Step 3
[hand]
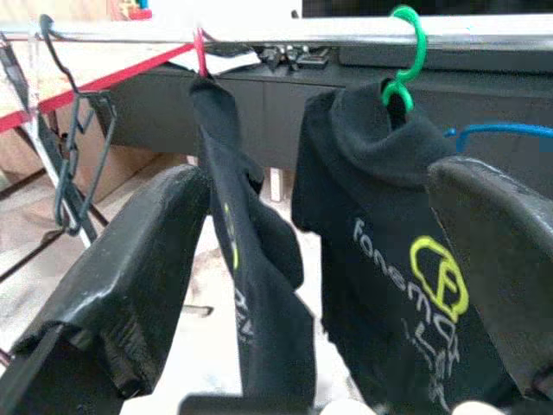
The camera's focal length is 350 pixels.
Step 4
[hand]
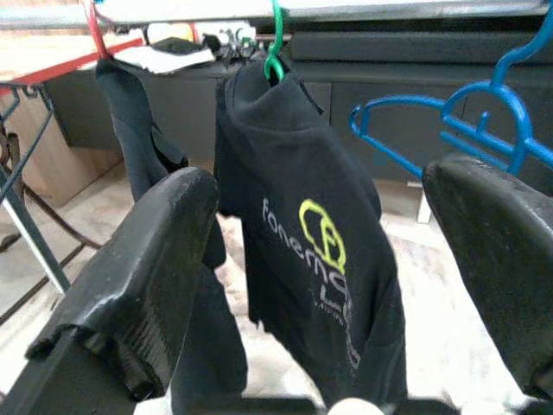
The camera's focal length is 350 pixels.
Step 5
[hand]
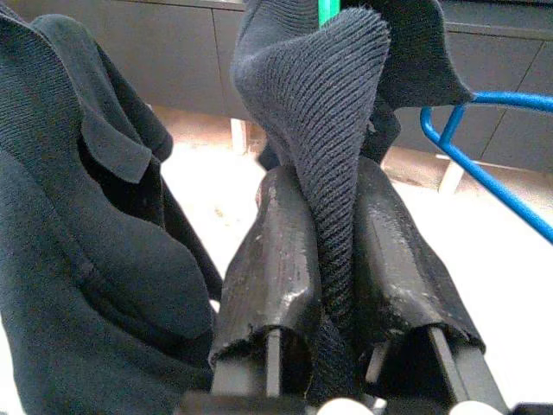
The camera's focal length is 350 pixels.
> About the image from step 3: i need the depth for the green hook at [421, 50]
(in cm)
26.0
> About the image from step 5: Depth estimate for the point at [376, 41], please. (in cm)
6.6
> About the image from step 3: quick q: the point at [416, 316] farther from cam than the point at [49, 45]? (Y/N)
N
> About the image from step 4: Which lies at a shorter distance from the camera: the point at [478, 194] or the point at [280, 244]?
point at [478, 194]
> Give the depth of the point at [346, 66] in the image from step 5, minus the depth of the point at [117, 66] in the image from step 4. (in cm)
-28.0
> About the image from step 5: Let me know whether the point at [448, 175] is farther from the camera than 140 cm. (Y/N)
N
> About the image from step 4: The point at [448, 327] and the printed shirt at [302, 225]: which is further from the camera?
point at [448, 327]
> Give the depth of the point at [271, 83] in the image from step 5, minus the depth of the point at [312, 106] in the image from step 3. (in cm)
-25.0
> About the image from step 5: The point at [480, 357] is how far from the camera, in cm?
5.8
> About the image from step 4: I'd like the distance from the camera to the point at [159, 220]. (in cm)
7.0
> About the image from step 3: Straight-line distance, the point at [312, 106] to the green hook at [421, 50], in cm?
10.3
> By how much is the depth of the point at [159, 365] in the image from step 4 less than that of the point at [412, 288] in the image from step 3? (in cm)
25.0
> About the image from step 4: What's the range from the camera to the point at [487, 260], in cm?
7.8
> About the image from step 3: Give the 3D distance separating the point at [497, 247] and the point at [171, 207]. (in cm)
7.0
